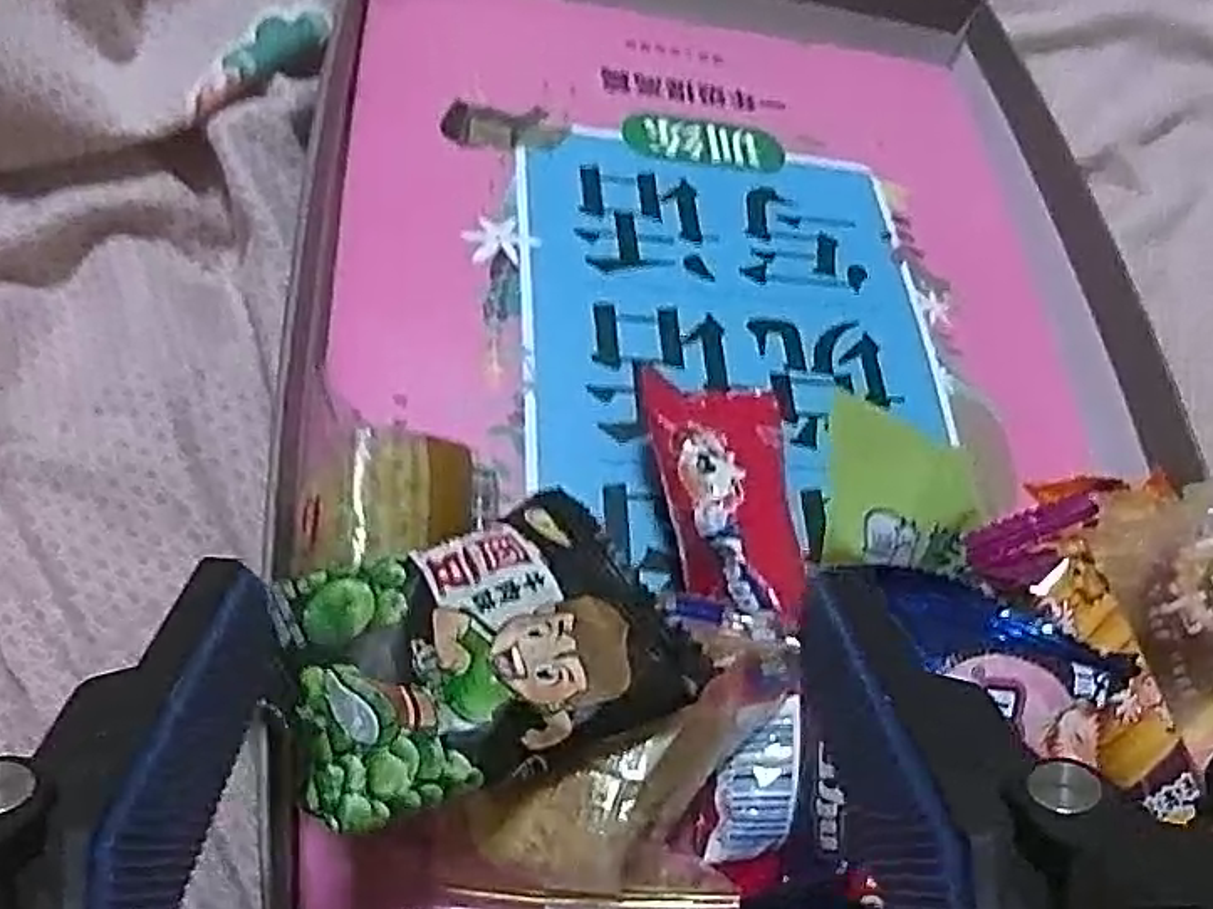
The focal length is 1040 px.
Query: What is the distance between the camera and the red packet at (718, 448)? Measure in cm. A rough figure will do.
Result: 22 cm.
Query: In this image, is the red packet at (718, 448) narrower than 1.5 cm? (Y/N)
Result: N.
